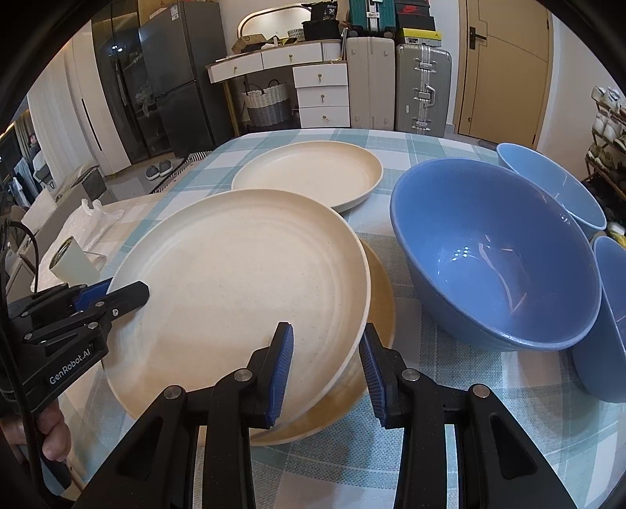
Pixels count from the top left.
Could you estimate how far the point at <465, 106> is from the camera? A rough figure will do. 61 in.
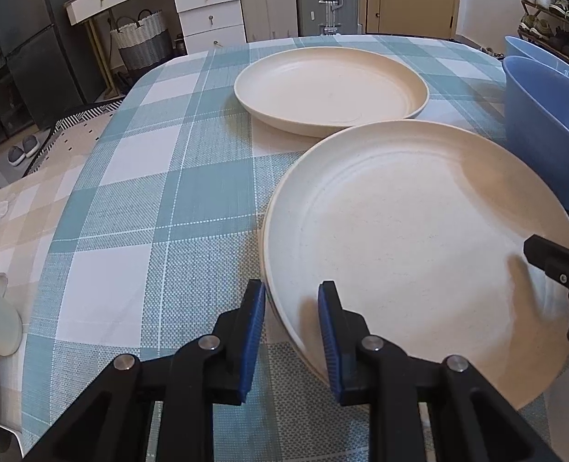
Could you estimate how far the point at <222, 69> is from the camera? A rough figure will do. 16 in.
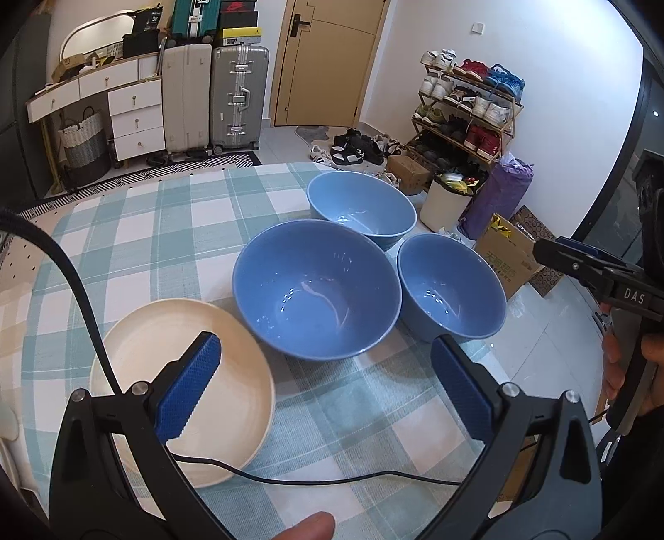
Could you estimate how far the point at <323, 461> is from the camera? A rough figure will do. 9 in.
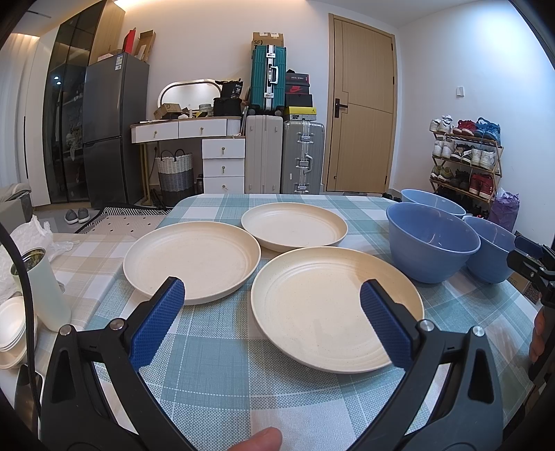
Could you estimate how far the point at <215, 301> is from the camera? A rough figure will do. 11 in.
